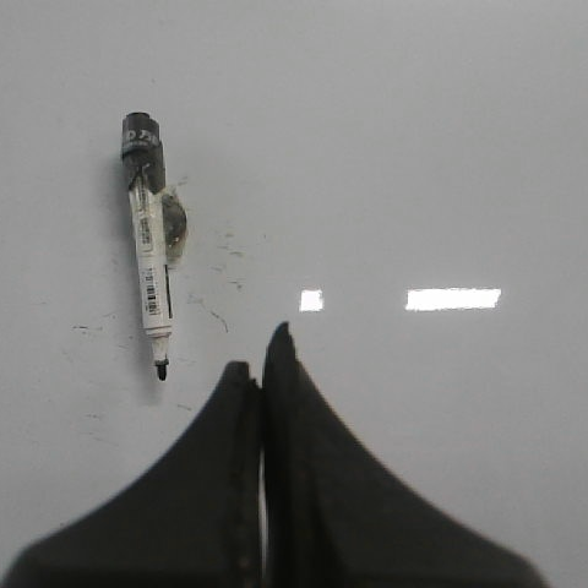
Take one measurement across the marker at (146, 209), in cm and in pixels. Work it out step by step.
Physical size: about 13.7 cm
Endpoints: (138, 112), (162, 380)
Size in pixels = sqrt((162 - 138)^2 + (380 - 112)^2) = 269 px
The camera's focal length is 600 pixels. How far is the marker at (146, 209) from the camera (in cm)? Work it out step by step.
Distance = focal length * physical size / size in pixels = 600 * 13.7 / 269 = 30.6 cm
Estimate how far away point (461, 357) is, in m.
0.327
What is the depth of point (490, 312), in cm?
33.0
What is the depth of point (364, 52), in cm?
34.5
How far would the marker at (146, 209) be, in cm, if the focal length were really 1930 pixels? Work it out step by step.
Distance = focal length * physical size / size in pixels = 1930 * 13.7 / 269 = 98.3 cm
